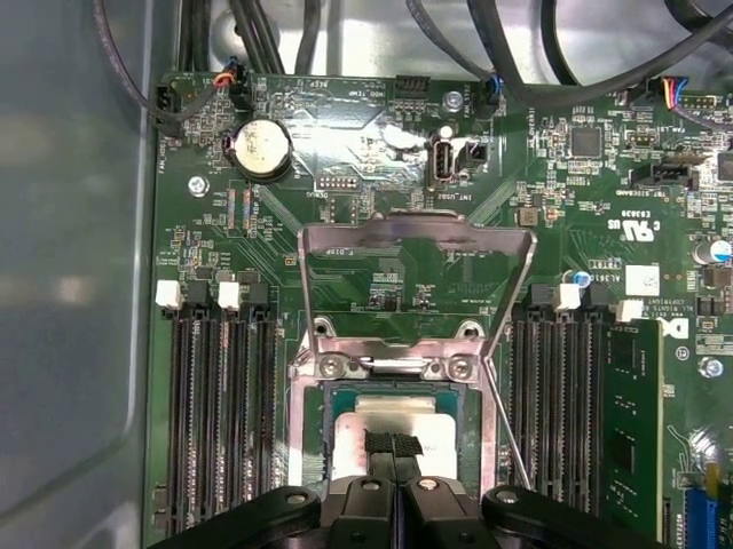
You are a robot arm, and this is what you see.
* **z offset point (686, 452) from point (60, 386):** 2.0 inches
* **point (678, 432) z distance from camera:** 6.7 inches
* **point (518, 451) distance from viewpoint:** 6.6 inches
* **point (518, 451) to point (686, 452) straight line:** 2.6 inches
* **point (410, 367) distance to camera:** 6.4 inches
